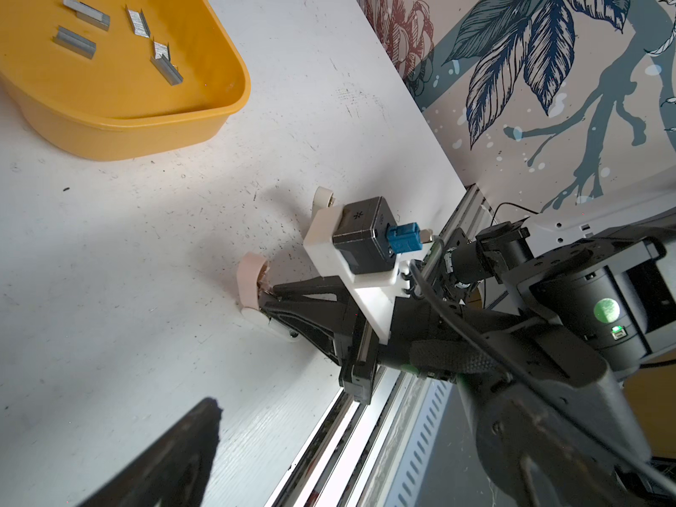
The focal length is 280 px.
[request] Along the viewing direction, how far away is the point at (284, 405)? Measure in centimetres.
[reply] Approximately 26.6 centimetres.
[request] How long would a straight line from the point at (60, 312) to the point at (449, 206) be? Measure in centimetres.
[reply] The distance is about 58.2 centimetres.
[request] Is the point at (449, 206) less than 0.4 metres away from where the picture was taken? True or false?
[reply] false
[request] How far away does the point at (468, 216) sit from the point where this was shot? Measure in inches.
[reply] Estimated at 24.3 inches.
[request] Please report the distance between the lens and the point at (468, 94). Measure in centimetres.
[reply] Around 61.7 centimetres.
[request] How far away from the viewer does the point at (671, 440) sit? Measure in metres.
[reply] About 0.810 metres from the camera.
